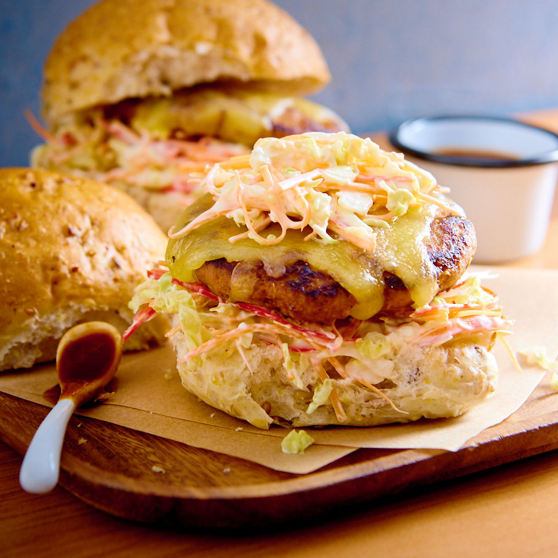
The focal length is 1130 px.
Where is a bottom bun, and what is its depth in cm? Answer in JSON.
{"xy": [358, 402], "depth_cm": 33.9}
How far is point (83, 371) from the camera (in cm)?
36.4
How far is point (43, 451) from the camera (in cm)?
31.0
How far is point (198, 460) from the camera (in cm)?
32.8
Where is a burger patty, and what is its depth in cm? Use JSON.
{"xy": [330, 294], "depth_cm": 32.6}
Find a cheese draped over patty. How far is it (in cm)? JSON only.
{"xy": [318, 255], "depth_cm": 32.9}
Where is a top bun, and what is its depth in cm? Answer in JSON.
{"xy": [176, 47], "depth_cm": 50.5}
